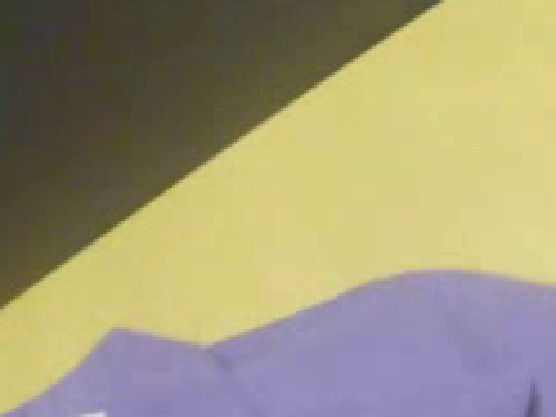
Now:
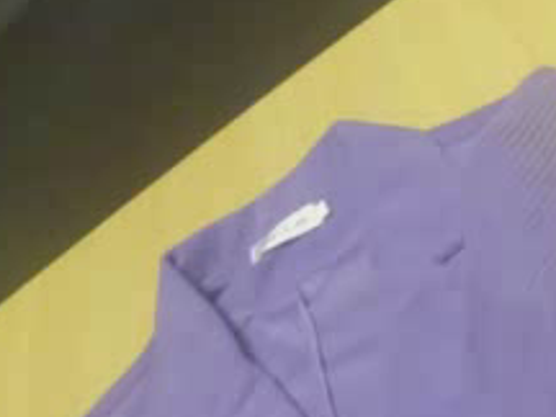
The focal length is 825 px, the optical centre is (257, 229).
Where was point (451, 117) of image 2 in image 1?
[237, 332]
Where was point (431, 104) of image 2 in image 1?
[217, 312]
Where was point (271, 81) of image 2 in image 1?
[57, 242]
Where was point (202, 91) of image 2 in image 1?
out of view
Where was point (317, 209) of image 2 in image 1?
out of view
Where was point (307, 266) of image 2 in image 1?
out of view
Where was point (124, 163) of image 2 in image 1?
out of view
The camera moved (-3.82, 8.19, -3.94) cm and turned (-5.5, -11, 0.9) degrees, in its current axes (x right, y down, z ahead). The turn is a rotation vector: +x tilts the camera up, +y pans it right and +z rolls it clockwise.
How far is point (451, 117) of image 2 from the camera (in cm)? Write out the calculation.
Match in image 1: (237, 332)
Lens distortion: too large to triangulate
Depth ~ 44.2 cm
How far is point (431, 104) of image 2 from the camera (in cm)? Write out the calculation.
Match in image 1: (217, 312)
Lens distortion: too large to triangulate
Depth ~ 46.2 cm
